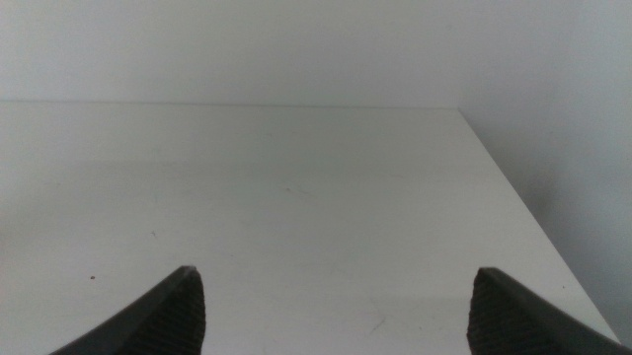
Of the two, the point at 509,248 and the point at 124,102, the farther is the point at 124,102.
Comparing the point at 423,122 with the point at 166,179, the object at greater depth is the point at 423,122.
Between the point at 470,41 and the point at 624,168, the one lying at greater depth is the point at 470,41.
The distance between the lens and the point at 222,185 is 17.9 in.
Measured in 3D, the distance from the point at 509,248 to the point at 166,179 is 13.1 in.
